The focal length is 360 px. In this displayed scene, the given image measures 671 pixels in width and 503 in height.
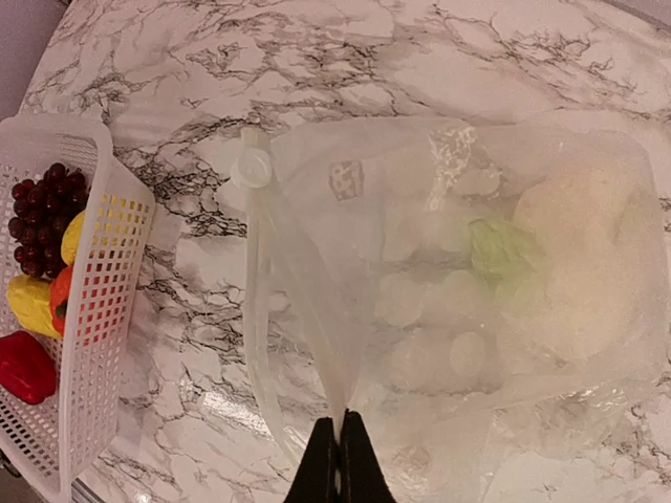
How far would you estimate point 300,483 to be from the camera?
0.208 ft

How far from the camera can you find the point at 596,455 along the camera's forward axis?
0.200 metres

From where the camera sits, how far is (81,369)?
0.229 metres

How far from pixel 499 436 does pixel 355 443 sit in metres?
0.213

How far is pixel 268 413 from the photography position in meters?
0.273

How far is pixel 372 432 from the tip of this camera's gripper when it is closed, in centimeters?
17.9

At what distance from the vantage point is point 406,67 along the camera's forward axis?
10.57 inches

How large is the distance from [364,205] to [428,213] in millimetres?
47

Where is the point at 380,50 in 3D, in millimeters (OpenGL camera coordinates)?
(45, 169, -276)

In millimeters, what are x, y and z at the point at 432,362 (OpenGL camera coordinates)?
(75, -81, -243)

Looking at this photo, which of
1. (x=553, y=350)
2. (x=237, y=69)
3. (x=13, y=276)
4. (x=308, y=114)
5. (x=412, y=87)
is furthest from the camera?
(x=13, y=276)

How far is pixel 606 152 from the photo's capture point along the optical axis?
219 millimetres

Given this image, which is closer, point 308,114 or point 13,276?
point 308,114

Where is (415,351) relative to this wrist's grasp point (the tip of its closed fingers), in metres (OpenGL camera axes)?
(0.062, -0.022, -0.153)

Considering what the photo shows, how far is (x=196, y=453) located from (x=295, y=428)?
0.110 metres

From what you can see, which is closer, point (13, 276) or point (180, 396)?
point (180, 396)

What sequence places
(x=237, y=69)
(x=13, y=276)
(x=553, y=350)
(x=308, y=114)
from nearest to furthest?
(x=553, y=350), (x=308, y=114), (x=237, y=69), (x=13, y=276)

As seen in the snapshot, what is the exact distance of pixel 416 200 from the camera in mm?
255

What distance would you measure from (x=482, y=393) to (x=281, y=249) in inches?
7.36

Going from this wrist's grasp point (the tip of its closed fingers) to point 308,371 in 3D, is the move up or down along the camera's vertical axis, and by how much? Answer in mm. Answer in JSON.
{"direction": "down", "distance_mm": 43}

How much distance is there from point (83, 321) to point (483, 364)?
0.299 m

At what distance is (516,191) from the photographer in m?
0.235

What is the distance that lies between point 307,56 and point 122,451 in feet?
1.474

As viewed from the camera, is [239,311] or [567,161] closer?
[567,161]

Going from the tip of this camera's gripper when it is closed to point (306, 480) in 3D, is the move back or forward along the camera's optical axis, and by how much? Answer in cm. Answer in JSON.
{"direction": "back", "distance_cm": 3.0}

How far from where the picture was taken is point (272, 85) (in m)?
0.299

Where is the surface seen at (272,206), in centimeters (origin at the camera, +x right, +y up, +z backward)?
(-4.4, 3.3, -28.5)
